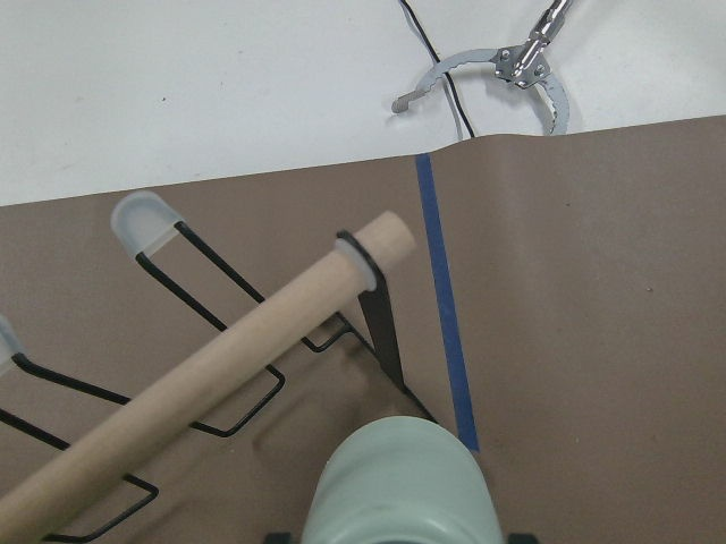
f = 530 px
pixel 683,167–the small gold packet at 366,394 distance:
No small gold packet in view.
